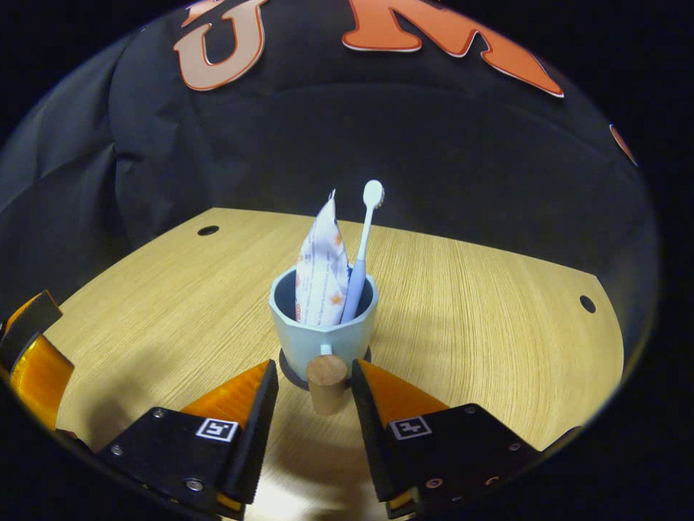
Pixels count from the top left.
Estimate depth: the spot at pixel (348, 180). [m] about 0.410 m
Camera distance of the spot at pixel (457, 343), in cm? about 23.2 cm
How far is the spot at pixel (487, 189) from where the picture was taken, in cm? about 32.6 cm
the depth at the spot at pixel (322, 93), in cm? about 28.8 cm
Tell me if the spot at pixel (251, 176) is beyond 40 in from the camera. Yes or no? no
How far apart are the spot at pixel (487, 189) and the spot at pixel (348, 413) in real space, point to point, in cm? about 40.4 cm
